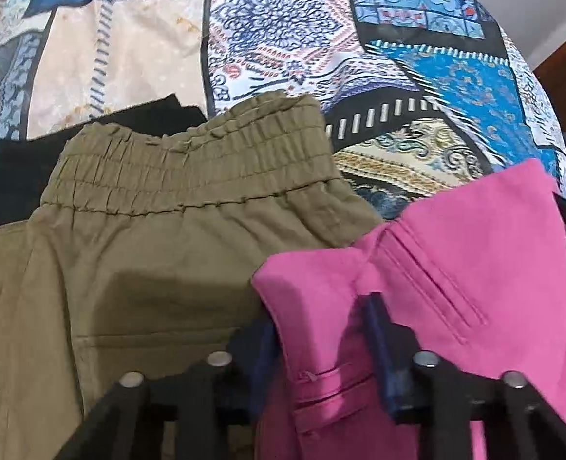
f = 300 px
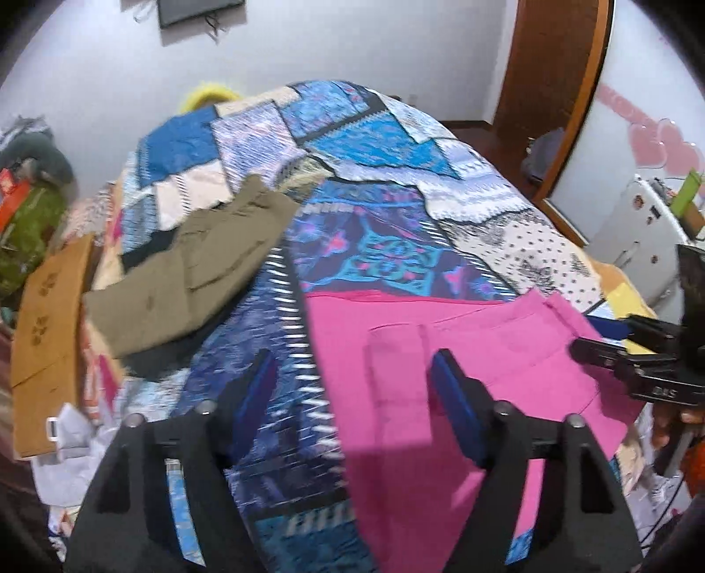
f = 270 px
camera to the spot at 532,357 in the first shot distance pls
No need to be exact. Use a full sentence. The estimated depth of the spot at 532,357 in the first shot from the camera is 0.08 metres.
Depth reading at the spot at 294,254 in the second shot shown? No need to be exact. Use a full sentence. Seen from the camera, the spot at 294,254 in the second shot shown lies at a depth of 0.27 metres.
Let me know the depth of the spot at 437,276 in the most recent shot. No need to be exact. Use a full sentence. The spot at 437,276 in the most recent shot appears at a camera distance of 0.25 metres.
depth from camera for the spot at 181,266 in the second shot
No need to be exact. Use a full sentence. The spot at 181,266 in the second shot sits 0.33 metres from the camera.
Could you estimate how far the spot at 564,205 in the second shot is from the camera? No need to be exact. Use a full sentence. The z-distance from the camera to the spot at 564,205 in the second shot is 1.06 metres.
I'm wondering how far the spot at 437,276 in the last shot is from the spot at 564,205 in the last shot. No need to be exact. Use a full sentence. Taking depth into account, the spot at 564,205 in the last shot and the spot at 437,276 in the last shot are 1.37 metres apart.
